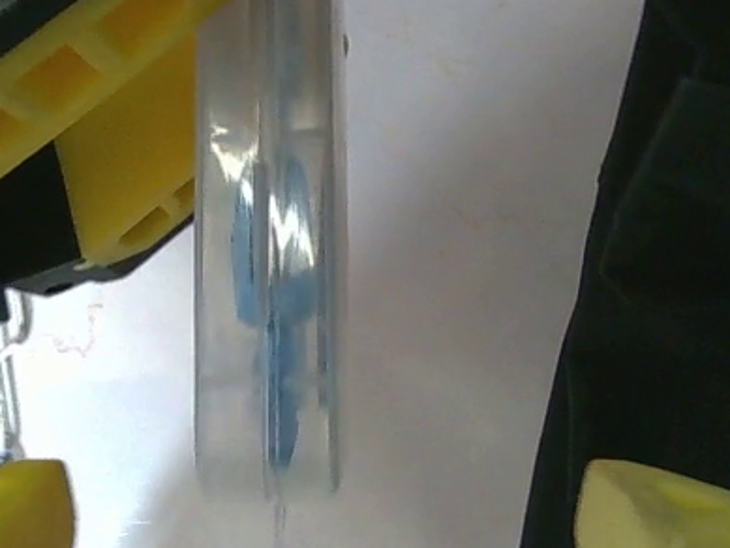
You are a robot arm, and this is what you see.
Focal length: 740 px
**Question:** farther from camera: the surface at (x=156, y=286) than the surface at (x=532, y=160)? Yes or no?
**Answer:** yes

**Question:** Could you figure out which of the surface at (x=77, y=481) and the surface at (x=565, y=158) is farther away?
**Answer:** surface at (x=77, y=481)

**Question:** Please report the distance between the lens and the surface at (x=532, y=261). Use mm. A rough figure will do.
**Answer:** 215

**Question:** What's the depth of the surface at (x=291, y=288) in this frame, in mm? A rough figure will do.
**Answer:** 94

